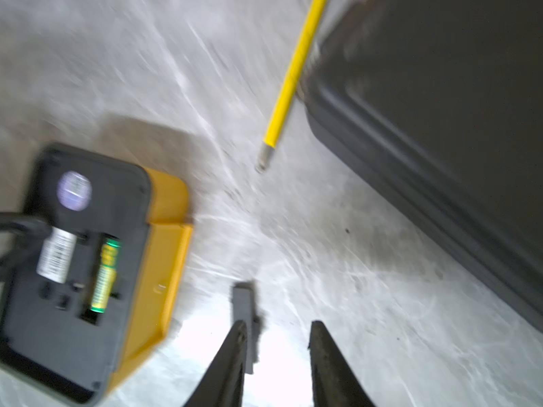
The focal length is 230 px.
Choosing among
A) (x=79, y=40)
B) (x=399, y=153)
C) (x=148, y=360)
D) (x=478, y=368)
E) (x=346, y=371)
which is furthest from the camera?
(x=79, y=40)

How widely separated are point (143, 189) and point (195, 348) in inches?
4.61

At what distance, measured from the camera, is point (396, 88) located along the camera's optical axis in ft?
0.305

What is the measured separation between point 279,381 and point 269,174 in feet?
0.451

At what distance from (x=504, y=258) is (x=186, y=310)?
0.622 feet

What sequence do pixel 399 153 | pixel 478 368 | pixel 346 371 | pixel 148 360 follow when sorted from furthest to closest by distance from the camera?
pixel 148 360, pixel 478 368, pixel 399 153, pixel 346 371

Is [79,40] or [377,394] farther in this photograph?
[79,40]

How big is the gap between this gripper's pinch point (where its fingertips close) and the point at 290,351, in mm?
81

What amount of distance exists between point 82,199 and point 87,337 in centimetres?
8.4

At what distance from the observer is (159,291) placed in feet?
0.538

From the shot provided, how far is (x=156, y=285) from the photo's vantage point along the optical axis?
0.523ft

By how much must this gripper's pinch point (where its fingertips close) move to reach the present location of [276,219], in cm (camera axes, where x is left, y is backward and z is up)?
(-0.1, -7.1, 4.0)

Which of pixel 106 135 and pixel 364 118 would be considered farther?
pixel 106 135

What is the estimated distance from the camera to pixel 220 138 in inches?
7.01

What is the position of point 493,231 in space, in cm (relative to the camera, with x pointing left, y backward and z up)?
(-8.6, -8.6, -1.0)

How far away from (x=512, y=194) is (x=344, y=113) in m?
0.069

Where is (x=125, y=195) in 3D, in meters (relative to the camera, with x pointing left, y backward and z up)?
(0.094, -0.150, 0.005)

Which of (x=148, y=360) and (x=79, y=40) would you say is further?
(x=79, y=40)

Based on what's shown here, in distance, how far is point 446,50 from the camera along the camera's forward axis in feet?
0.295

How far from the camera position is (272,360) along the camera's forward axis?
16.3 centimetres

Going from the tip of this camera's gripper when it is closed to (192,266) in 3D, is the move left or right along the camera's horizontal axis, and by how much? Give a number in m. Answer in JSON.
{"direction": "left", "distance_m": 0.064}

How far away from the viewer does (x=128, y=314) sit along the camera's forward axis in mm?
142

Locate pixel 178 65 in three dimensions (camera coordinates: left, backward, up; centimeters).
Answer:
(7.6, -18.8, 10.5)

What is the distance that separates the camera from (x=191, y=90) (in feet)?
0.606

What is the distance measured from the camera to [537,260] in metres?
0.082

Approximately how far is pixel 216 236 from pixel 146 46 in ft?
0.533

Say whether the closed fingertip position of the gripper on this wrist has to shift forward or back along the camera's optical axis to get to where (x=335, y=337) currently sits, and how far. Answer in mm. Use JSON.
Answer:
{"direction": "forward", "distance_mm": 60}
